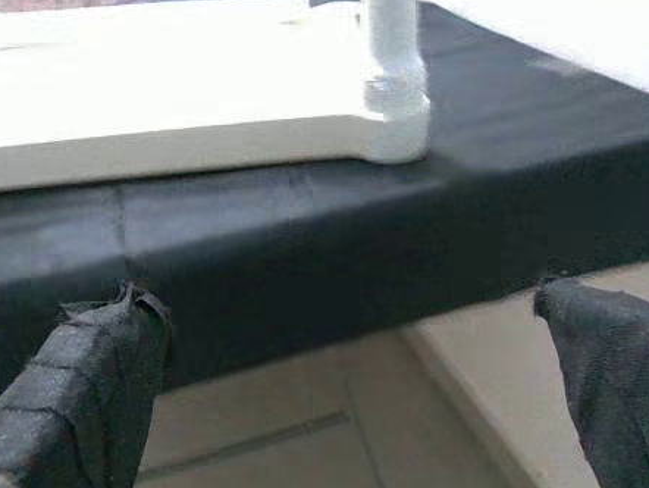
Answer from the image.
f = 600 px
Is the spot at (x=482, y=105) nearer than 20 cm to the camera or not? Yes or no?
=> no
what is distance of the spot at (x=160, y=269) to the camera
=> 34.0 cm
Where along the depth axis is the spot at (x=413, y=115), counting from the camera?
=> 39.4 cm
